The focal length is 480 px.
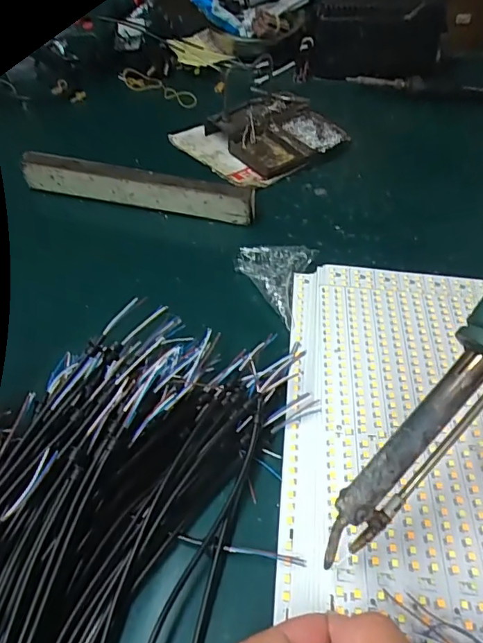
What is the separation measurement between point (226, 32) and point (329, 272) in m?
0.40

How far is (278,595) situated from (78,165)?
0.35 metres

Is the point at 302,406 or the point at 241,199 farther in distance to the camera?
the point at 241,199

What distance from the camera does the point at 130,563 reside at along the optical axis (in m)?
0.22

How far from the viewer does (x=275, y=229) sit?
411 millimetres

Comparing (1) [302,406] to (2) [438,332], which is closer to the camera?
(1) [302,406]

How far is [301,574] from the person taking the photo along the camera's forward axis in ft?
0.74

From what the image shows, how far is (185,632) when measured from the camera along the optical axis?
0.22 metres

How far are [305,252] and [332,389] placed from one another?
0.13 m

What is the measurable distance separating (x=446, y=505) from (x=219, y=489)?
0.382ft

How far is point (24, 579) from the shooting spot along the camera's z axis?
206 millimetres

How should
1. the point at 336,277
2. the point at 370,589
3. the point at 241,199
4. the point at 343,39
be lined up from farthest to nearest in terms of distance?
the point at 343,39
the point at 241,199
the point at 336,277
the point at 370,589

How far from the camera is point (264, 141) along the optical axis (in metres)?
0.48

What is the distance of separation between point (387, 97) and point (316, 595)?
0.54 metres

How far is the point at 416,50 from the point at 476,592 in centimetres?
60.2

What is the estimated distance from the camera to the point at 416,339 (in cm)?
31.2

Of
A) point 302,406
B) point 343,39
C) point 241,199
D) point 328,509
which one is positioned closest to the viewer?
point 328,509

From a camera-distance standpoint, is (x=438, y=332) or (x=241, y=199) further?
(x=241, y=199)

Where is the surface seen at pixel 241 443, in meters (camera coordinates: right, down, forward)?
(0.000, 0.069, 0.270)

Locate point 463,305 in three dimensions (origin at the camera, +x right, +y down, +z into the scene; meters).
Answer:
(0.154, -0.011, 0.332)

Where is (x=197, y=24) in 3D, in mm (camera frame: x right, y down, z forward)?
(-63, -423, 681)

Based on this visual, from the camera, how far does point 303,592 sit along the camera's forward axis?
0.728 ft

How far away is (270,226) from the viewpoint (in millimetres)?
413
